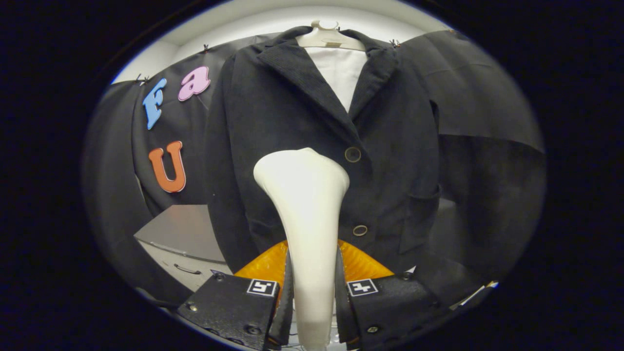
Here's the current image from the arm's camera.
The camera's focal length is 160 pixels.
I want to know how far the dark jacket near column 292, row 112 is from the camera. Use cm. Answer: 17.6 centimetres
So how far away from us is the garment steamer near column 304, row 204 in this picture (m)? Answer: 0.118 metres
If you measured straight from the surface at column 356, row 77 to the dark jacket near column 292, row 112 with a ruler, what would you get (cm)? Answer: 12.0 centimetres
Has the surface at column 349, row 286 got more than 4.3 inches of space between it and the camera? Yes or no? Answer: no
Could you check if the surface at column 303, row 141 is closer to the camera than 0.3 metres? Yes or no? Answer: yes
